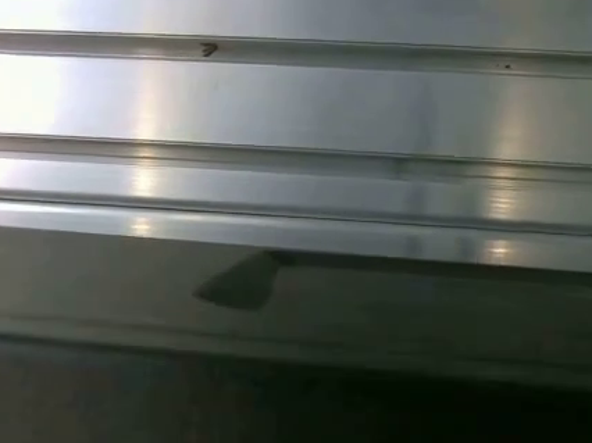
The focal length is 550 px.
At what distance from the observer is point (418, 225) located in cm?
22.2

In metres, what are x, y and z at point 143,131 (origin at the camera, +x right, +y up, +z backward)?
(-0.061, 0.036, -0.219)

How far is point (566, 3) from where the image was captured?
8.44 inches

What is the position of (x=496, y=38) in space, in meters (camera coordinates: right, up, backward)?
(0.075, 0.069, -0.215)

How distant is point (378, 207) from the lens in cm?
22.3

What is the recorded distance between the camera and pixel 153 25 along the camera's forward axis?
21.5 centimetres

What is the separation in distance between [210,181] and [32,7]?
98 millimetres

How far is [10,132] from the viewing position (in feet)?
0.715

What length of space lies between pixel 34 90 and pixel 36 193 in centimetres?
4.2

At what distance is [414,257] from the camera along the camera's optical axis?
0.220 metres

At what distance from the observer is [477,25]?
8.47 inches

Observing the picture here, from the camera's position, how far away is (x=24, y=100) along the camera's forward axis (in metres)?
0.217

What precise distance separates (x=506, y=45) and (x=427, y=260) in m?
0.086

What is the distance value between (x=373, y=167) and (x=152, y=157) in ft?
0.293

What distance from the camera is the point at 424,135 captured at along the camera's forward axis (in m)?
0.219

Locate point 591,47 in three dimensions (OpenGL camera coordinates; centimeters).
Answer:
(10.9, 6.4, -21.5)

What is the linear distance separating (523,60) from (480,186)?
1.97 inches

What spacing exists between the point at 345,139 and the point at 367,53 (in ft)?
0.111
